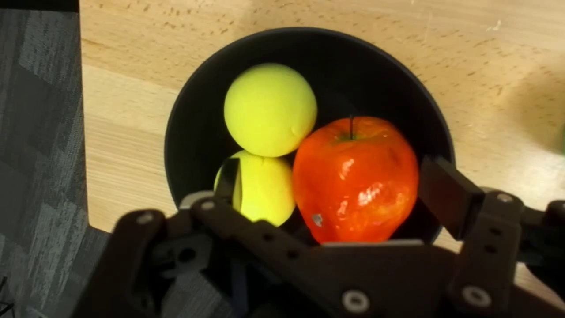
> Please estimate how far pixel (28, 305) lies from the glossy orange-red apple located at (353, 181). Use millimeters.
2144 mm
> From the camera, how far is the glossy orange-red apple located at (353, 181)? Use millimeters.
164 mm
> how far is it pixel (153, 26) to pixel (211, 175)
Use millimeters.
133 mm
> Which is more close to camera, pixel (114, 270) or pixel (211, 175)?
pixel (114, 270)
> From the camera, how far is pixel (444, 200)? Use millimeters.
139 mm
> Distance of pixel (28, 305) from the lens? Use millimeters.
1664 mm
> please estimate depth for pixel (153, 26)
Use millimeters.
262 mm
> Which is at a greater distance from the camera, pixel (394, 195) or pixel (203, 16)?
pixel (203, 16)
